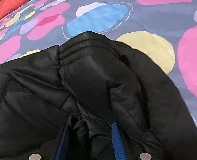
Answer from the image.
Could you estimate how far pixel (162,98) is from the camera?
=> 13.4 centimetres
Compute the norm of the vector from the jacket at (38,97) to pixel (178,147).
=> 14.0 centimetres
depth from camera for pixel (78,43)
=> 15.1 centimetres
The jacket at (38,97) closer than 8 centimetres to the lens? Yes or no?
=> No
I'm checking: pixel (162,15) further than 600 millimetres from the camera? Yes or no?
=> No
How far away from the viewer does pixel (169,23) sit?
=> 22.7 centimetres
